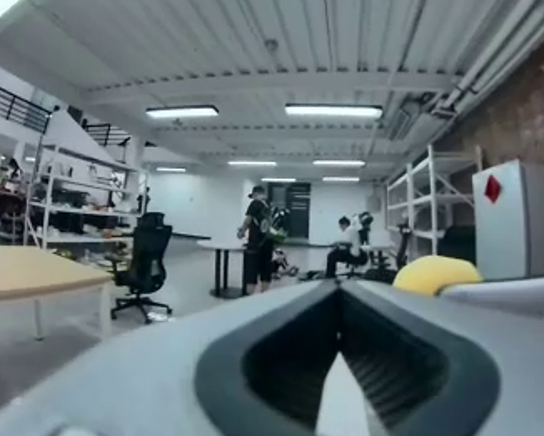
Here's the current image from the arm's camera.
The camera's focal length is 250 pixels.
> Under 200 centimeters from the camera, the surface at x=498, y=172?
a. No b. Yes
b. Yes
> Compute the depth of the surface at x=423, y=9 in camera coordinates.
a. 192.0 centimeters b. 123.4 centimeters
b. 123.4 centimeters
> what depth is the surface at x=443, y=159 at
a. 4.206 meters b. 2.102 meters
b. 2.102 meters
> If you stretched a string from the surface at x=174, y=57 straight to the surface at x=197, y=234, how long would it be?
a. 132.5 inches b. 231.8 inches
a. 132.5 inches
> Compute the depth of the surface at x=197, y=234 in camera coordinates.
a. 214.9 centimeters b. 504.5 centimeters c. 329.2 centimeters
b. 504.5 centimeters
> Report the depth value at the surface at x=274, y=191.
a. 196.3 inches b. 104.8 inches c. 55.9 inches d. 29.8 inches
a. 196.3 inches
